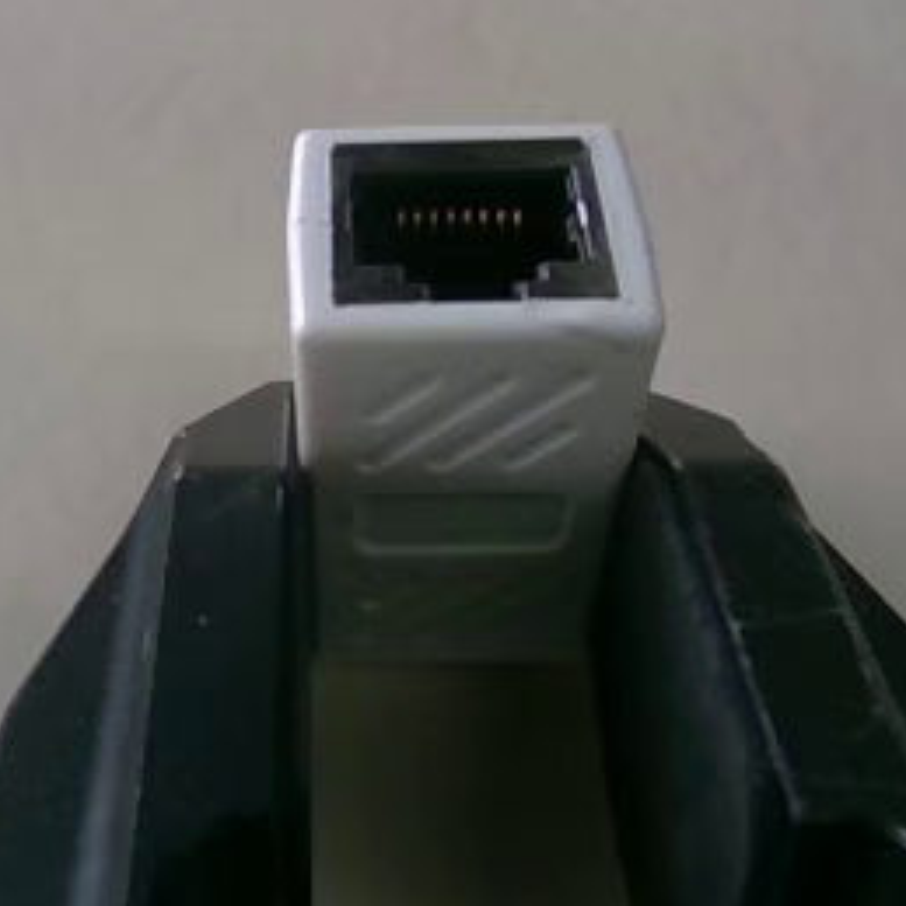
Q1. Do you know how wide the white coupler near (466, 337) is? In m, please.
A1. 0.020 meters

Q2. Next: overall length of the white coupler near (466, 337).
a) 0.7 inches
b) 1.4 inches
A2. b) 1.4 inches

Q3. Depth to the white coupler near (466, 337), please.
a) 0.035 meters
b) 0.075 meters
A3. b) 0.075 meters

